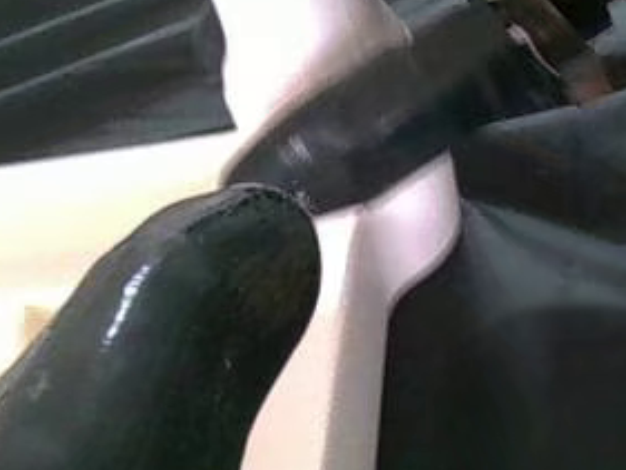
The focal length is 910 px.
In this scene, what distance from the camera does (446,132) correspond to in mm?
192

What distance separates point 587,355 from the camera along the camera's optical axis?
24.7 centimetres

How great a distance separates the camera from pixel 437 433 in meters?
0.245

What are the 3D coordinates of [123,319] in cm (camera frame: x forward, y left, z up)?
(7.1, 1.4, -0.6)

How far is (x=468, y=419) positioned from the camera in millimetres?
245

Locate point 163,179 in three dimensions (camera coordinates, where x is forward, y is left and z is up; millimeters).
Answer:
(273, 42, 17)

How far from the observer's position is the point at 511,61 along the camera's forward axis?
0.183 meters

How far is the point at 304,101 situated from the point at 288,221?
4.27 inches

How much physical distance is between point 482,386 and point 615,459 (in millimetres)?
43

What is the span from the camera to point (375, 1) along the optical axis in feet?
0.677

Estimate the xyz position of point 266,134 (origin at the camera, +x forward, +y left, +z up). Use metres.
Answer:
(0.201, 0.010, 0.022)

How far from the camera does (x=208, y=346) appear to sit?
74 mm

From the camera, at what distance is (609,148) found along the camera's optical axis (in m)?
0.296

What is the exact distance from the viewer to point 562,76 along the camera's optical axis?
0.182 metres

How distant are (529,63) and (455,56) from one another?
0.61 inches

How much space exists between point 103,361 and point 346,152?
0.130 metres

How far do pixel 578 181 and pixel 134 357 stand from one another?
24.5 centimetres
